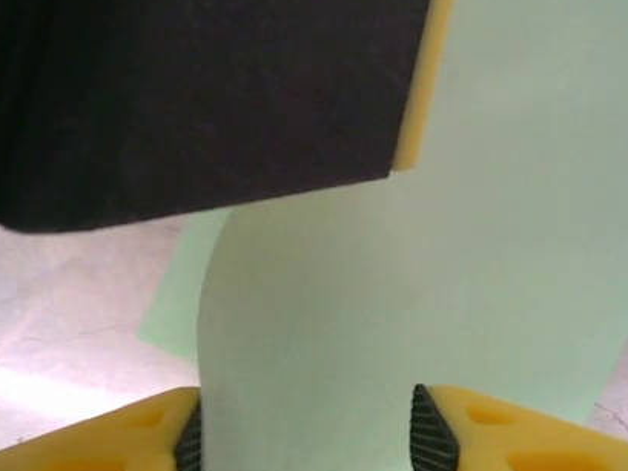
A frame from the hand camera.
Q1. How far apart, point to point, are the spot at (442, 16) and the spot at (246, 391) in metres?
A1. 0.097 metres

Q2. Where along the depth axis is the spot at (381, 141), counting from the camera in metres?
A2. 0.061 metres

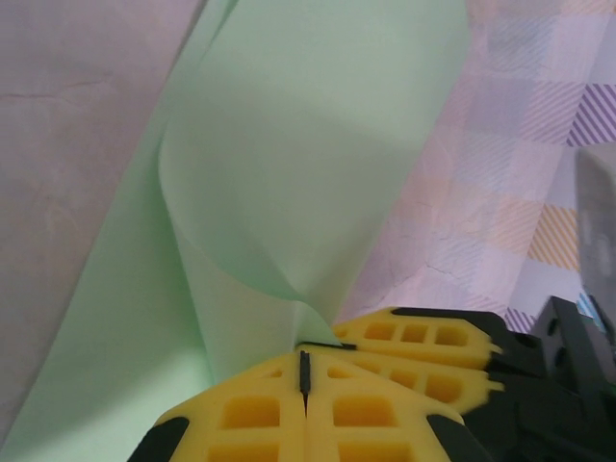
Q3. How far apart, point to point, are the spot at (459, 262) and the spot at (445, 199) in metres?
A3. 0.082 metres

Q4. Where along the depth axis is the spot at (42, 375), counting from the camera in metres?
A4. 0.071 metres

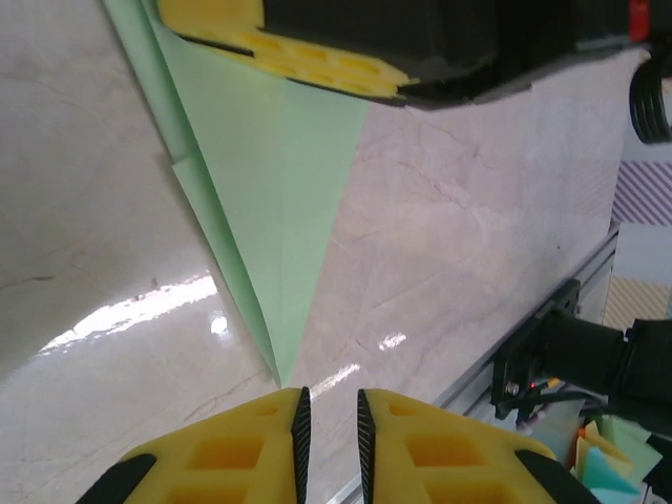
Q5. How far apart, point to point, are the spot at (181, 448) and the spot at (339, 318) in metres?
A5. 0.127 metres

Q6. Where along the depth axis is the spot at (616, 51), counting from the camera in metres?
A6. 0.070 metres

